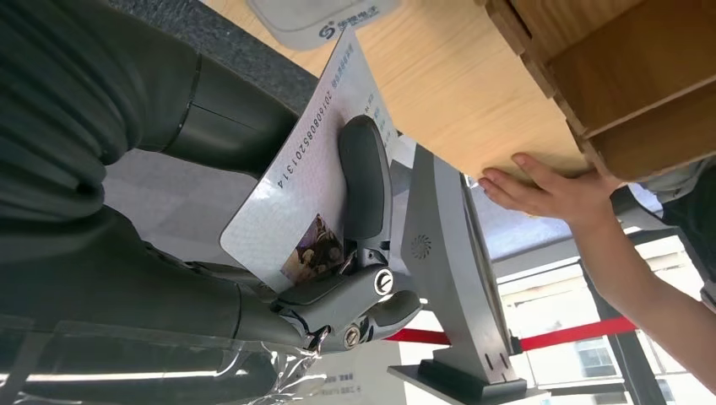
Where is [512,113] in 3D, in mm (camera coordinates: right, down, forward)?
(143, -87, 334)

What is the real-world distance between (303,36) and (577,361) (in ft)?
12.722

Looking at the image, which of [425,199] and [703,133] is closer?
[703,133]

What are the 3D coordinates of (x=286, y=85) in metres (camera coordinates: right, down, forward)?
(-0.245, -0.426, 1.267)

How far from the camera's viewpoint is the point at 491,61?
0.276 m

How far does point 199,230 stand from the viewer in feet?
7.429

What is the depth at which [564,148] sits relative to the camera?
0.396 m

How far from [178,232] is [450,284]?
5.713ft

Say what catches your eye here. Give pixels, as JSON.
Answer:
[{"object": "ID card", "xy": [313, 181]}]

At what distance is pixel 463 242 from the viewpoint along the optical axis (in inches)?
54.96

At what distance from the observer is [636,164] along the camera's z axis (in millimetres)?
169

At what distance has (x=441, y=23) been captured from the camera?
24.1 cm

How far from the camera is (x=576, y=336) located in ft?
4.366

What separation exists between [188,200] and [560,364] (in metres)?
3.390

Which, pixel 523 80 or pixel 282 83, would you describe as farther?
pixel 282 83

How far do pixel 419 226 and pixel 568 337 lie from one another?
0.692 m

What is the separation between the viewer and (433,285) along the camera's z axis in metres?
1.277

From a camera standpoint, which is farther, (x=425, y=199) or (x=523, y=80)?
(x=425, y=199)
